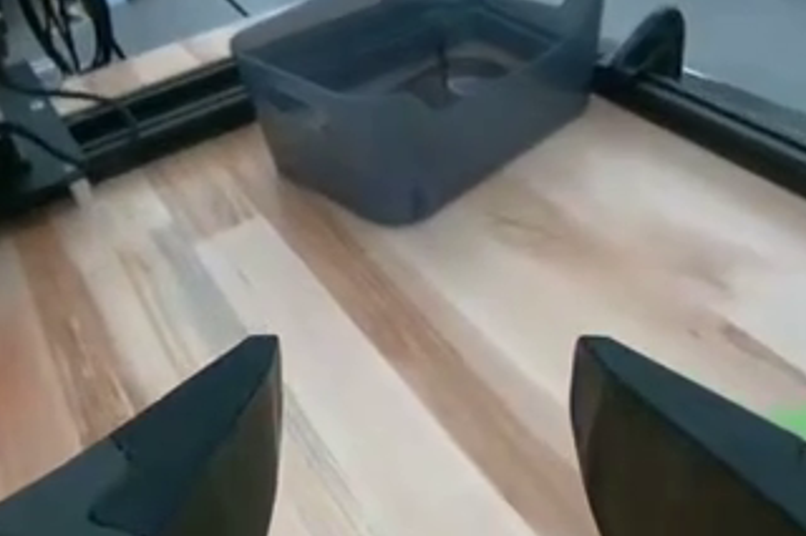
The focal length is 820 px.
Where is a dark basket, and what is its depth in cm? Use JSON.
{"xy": [416, 76], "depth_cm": 58.9}
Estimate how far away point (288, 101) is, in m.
0.448
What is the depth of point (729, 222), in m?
0.413
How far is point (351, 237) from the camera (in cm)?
44.5
